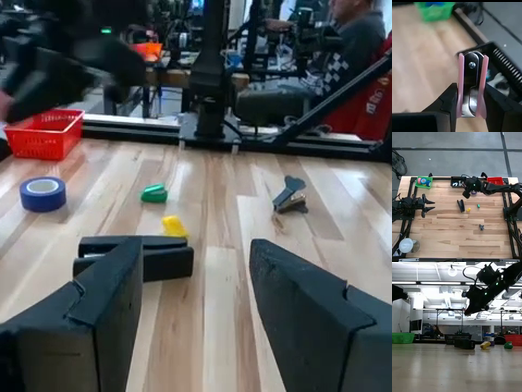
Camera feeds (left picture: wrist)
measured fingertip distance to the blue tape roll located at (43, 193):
40.7 cm
